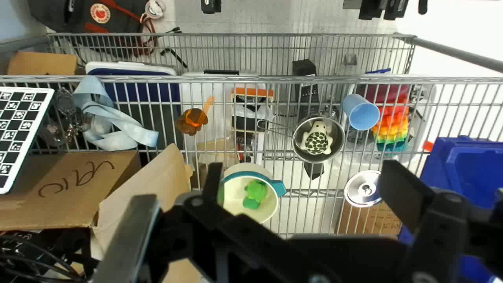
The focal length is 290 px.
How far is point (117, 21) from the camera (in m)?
1.079
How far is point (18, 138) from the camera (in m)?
0.476
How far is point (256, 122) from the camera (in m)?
0.942
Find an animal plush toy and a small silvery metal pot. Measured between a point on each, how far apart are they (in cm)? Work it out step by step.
Animal plush toy: pixel (318, 140), depth ≈ 57.0 cm
Small silvery metal pot: pixel (340, 137), depth ≈ 56.3 cm
Gap across the image ≈ 4.2 cm
Depth gap = 57.0 − 56.3 = 0.7 cm
Distance = √(gap across the image² + depth gap²) = √(4.2² + 0.7²) = 4.3 cm
